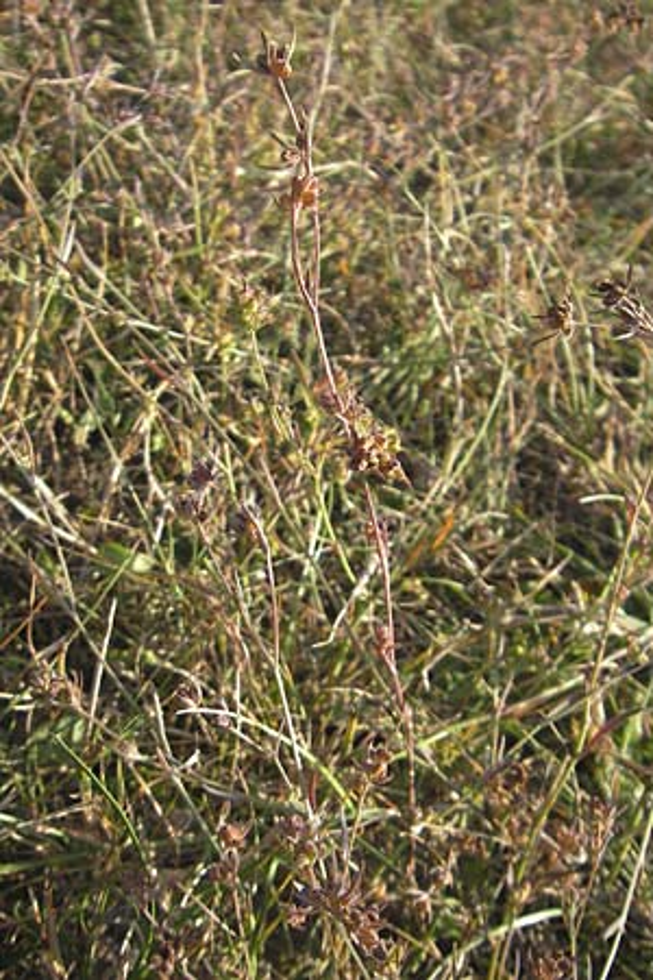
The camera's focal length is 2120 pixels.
<question>Which one is less deep in the scene, the slender stem near (312,308) or point (499,597)?
a: point (499,597) b: the slender stem near (312,308)</question>
<answer>b</answer>
<question>need distance point (199,654) to the slender stem near (312,308)
a: 15 cm b: 26 cm c: 9 cm d: 5 cm</question>
<answer>a</answer>
<question>Measure the straight-line distance from point (199,735) to point (48,826).
a: 2 cm b: 5 cm</question>
<answer>b</answer>
<question>How far into the scene is point (199,735), counting from the camera?
a: 92 cm b: 60 cm</question>
<answer>b</answer>
<question>How far does the camera sit from point (48,826)?
a: 120 cm b: 28 cm c: 13 cm d: 58 cm</question>
<answer>d</answer>
<question>Give the depth of point (199,654) relative to the camera.
a: 9 cm b: 17 cm c: 32 cm d: 61 cm</question>
<answer>d</answer>
